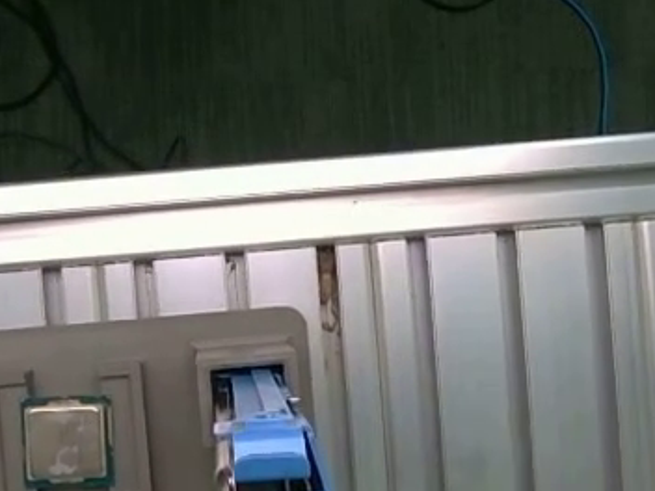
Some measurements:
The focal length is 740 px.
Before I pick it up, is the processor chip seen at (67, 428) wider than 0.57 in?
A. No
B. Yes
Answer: B
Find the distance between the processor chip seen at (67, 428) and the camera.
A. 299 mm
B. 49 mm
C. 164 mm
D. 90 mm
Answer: A
